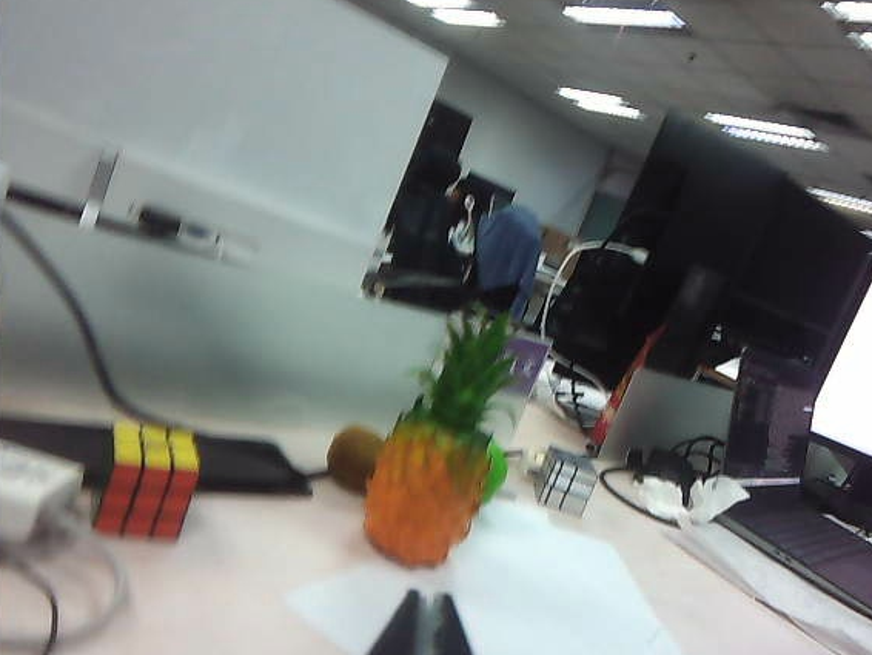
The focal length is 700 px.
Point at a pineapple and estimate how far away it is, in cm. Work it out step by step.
Position in the image: (427, 483)
Edge pixels: (399, 560), (488, 321)
Span in the image = √((488 − 399)² + (560 − 321)²) = 255 px
True span ≈ 21.7 cm
Depth = focal length × true span / span in the image = 700 × 21.7 / 255 = 59.6 cm
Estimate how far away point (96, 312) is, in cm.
63.2
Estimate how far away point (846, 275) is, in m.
1.61
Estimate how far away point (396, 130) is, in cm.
87.9
